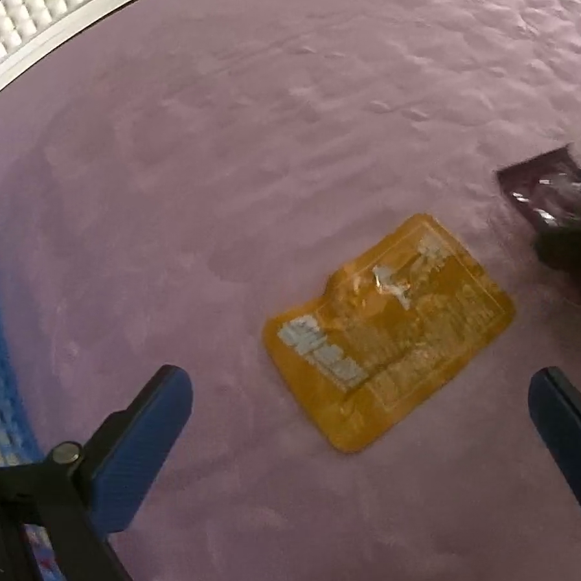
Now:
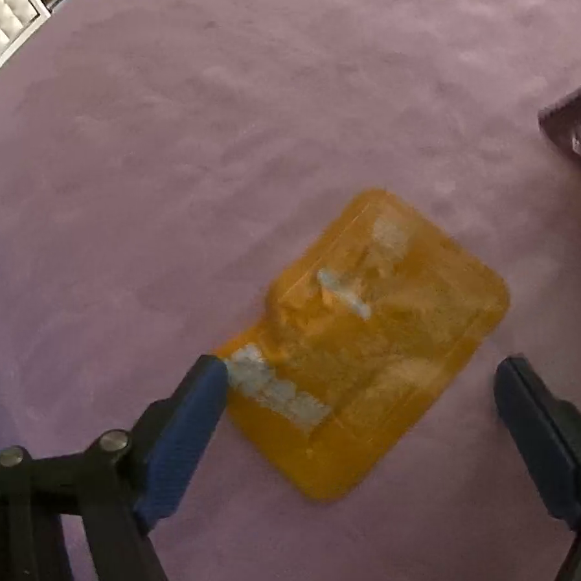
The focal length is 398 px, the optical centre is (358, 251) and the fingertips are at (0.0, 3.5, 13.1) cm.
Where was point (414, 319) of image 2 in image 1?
[442, 318]
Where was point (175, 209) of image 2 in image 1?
[253, 197]
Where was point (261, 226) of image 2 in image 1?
[330, 224]
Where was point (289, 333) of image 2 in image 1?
[344, 310]
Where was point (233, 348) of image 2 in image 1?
[292, 316]
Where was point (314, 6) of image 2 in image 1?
[391, 57]
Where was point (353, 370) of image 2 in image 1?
[389, 348]
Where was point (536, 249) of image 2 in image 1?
[541, 281]
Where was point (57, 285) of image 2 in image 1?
[122, 238]
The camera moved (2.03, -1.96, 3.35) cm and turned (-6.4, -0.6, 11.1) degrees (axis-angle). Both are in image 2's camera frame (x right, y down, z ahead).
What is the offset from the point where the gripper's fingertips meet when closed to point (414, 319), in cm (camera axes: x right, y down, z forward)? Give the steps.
Same point in image 1: (442, 318)
Lens distortion: small
With the camera's turn undone = (442, 318) rotated by (6.4, 0.6, -11.1) degrees = (452, 256)
Disparity in y = 256 − 319 = -63 px
Pixels from centre = 256 − 251 = 5 px
Depth = (focal length × move down − pixels from centre × move ahead) ÷ disparity = (398 × (-1.96) − 5 × 3.35) ÷ (-63) = (-780.08 − 16.75) ÷ (-63) = -796.83 ÷ (-63) = 12.6 cm
Right of the camera = (x − centre x) × depth ÷ focal length = (414 − 358) × 12.6 ÷ 398 = 1.8 cm
Down from the camera = (y − centre y) × depth ÷ focal length = (319 − 251) × 12.6 ÷ 398 = 2.2 cm
From the fingertips = (right, down, depth) − fingertips = (1.8, 2.2, 12.6) − (0.0, 3.5, 13.1) = (1.8, -1.3, -0.5) cm
Is that point where the fingertips would close? maybe
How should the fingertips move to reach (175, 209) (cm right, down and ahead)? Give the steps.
Same point in image 1: (253, 197)
Lens distortion: too large to triangulate
Depth ≈ 14.4 cm
Right of the camera ≈ -7.2 cm
Down from the camera ≈ -1.6 cm
From the fingertips = (right, down, depth) − fingertips = (-7.2, -1.6, 14.4) − (0.0, 3.5, 13.1) = (-7.2, -5.1, 1.3) cm
Is that point where the fingertips would close? no
